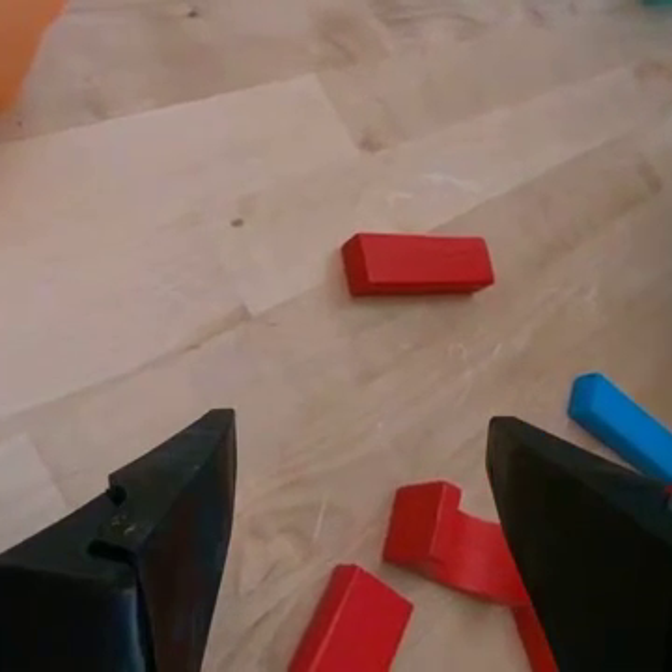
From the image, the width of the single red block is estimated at 2.7 cm.
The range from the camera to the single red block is 27.3 cm.
